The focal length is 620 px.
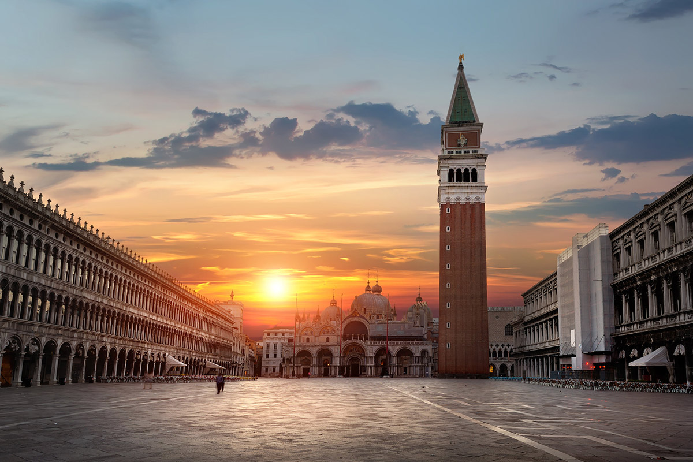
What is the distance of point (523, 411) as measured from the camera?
22.4 m

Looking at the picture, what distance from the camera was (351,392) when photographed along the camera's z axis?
39719 millimetres

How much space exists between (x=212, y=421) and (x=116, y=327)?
45.5m

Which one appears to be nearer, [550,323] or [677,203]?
[677,203]

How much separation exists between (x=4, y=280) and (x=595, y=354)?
1760 inches

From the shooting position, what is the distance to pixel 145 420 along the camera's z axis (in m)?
17.7

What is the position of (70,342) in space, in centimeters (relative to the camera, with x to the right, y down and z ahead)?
(-2132, 858, 4797)

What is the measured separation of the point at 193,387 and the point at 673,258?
117 feet

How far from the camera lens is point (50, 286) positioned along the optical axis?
44594 mm

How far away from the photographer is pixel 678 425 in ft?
54.4

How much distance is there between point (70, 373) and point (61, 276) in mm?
7713

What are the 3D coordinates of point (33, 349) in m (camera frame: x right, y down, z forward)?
(-21.14, 7.98, 42.03)

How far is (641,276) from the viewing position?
45156 mm

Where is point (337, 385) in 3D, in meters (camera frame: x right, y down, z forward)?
(-0.85, 14.61, 58.81)

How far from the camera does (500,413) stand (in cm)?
2117

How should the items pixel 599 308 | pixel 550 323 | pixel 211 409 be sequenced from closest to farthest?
pixel 211 409 < pixel 599 308 < pixel 550 323

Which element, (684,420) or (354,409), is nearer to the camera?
(684,420)

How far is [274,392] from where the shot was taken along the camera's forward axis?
40656 mm

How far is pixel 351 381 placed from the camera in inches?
3127

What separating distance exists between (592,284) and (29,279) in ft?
146

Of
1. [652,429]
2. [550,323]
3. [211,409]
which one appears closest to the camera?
[652,429]

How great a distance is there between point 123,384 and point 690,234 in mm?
43246

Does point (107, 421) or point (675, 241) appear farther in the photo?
point (675, 241)
